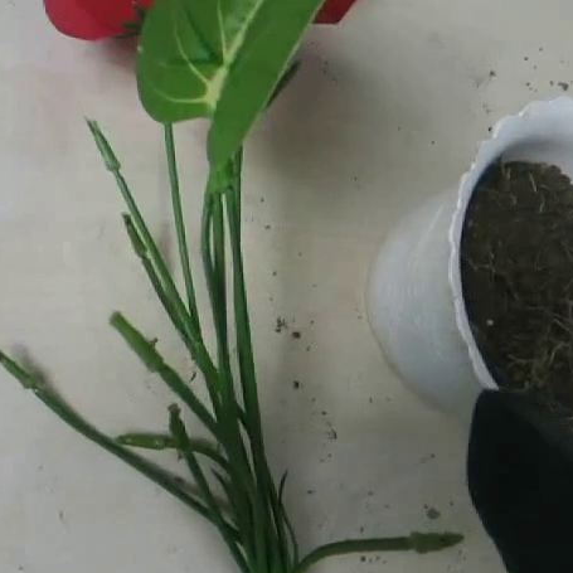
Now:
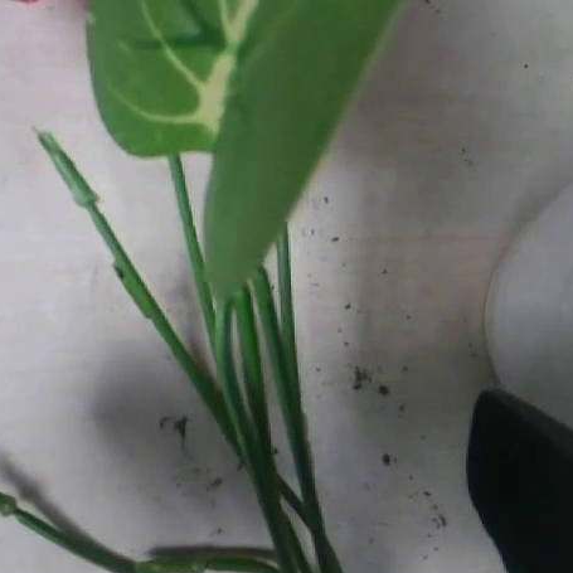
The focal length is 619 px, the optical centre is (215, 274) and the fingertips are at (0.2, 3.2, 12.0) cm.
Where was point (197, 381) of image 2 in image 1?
[170, 306]
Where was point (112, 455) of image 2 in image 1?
[102, 358]
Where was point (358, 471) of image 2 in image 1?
[276, 390]
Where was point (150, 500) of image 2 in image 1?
[126, 395]
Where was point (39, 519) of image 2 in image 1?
[50, 395]
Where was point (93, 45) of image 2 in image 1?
[141, 64]
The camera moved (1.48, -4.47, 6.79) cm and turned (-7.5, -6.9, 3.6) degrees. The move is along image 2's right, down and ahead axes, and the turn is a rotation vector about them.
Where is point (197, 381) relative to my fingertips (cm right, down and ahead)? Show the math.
In image 1: (170, 306)
Lens distortion: small
Corrected for the turn = (170, 306) rotated by (7.5, 6.9, -3.6) degrees = (244, 225)
Parallax in y = 225 - 381 = -156 px
Pixels from centre = 225 - 274 = -49 px
Depth = (focal length * move down - pixels from centre * move ahead) / parallax = (619 * (-4.47) - (-49) * 6.79) / (-156) = (-2766.93 - (-332.71)) / (-156) = -2434.22 / (-156) = 15.6 cm
Right of the camera = (x - centre x) * depth / focal length = (197 - 215) * 15.6 / 619 = -0.5 cm
Down from the camera = (y - centre y) * depth / focal length = (381 - 274) * 15.6 / 619 = 2.7 cm
Offset = (right, down, depth) - fingertips = (-0.5, 2.7, 15.6) - (0.2, 3.2, 12.0) = (-0.7, -0.5, 3.6) cm
Would closing now pinch that exact spot? no
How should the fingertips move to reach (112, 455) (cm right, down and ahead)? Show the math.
In image 1: (102, 358)
Lens distortion: small
Corrected for the turn = (102, 358) rotated by (7.5, 6.9, -3.6) degrees = (181, 280)
Parallax in y = 280 - 455 = -175 px
Pixels from centre = 280 - 274 = 6 px
Depth = (focal length * move down - pixels from centre * move ahead) / parallax = (619 * (-4.47) - 6 * 6.79) / (-175) = (-2766.93 - 40.74) / (-175) = -2807.67 / (-175) = 16.0 cm
Right of the camera = (x - centre x) * depth / focal length = (112 - 215) * 16.0 / 619 = -2.7 cm
Down from the camera = (y - centre y) * depth / focal length = (455 - 274) * 16.0 / 619 = 4.7 cm
Offset = (right, down, depth) - fingertips = (-2.7, 4.7, 16.0) - (0.2, 3.2, 12.0) = (-2.9, 1.5, 4.0) cm
Would closing now pinch that exact spot? no
